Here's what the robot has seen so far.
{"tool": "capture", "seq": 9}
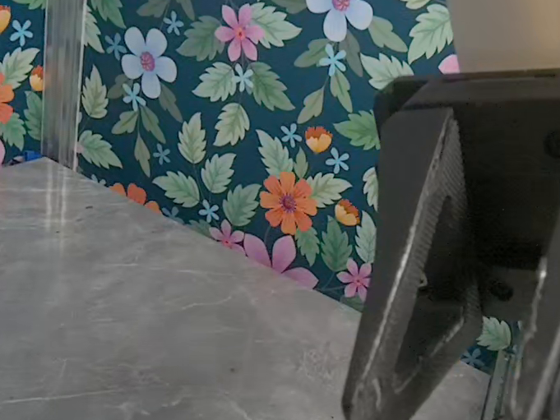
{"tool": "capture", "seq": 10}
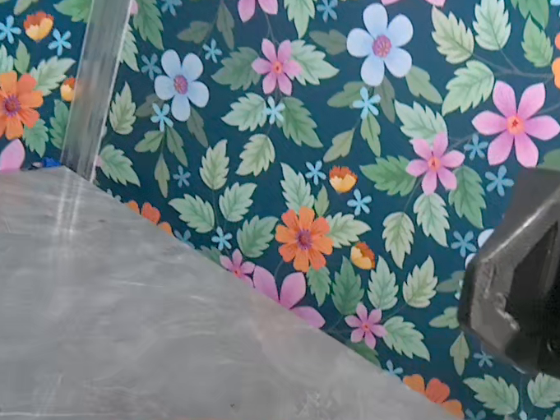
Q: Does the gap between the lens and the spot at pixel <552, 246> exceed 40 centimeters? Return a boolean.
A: false
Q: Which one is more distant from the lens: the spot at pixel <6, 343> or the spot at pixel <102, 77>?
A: the spot at pixel <102, 77>
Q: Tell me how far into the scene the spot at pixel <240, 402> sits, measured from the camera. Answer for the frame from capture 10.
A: about 57.3 centimeters
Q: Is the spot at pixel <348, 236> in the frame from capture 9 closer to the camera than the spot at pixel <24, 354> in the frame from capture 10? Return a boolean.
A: false
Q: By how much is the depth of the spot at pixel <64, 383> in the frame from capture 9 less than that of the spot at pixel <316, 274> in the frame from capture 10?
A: 24.7 centimeters
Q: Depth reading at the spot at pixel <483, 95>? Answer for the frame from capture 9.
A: about 14.3 centimeters
